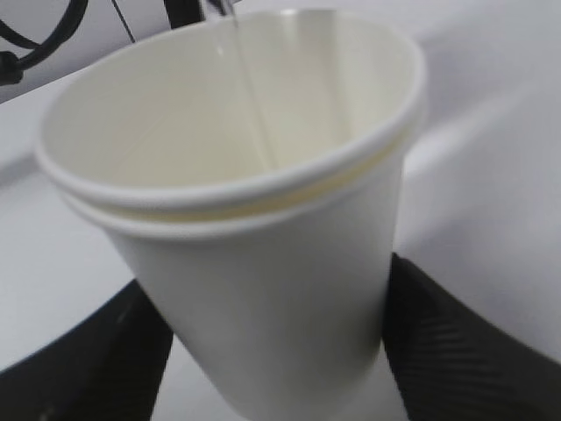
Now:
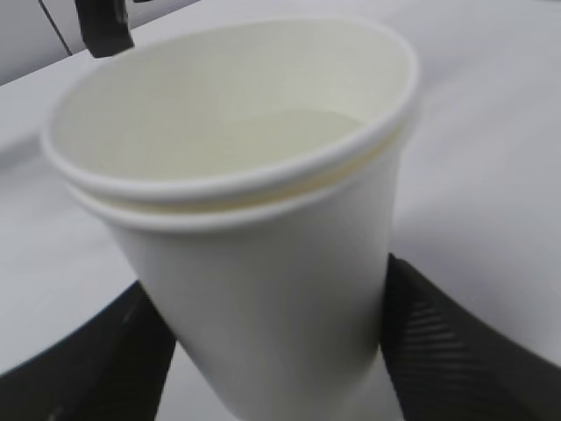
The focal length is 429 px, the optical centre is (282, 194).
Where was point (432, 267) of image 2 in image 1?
[515, 268]
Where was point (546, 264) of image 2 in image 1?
out of view
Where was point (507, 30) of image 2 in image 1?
out of view
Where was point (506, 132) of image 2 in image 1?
out of view
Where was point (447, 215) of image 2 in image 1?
[531, 214]
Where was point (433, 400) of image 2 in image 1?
on the gripper
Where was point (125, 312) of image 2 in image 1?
on the gripper
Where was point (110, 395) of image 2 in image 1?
on the gripper
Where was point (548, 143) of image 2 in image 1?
out of view
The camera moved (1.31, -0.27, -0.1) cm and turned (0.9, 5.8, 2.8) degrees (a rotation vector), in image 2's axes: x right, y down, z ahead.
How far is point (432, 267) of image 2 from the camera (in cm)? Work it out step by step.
Same point in image 1: (515, 268)
Lens distortion: small
Without the rotation = (515, 268) rotated by (-0.9, -5.8, -2.8) degrees = (465, 261)
Parallax in x = 465 - 432 = 33 px
Pixels from centre = 465 - 282 = 183 px
Depth = (focal length × move right - pixels from centre × move ahead) / parallax = (429 × 1.31 - 183 × (-0.1)) / 33 = (561.99 - (-18.3)) / 33 = 580.29 / 33 = 17.6 cm
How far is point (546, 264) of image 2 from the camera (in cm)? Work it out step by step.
Same point in image 1: out of view, so can't triangulate
Estimated depth ≈ 17.1 cm
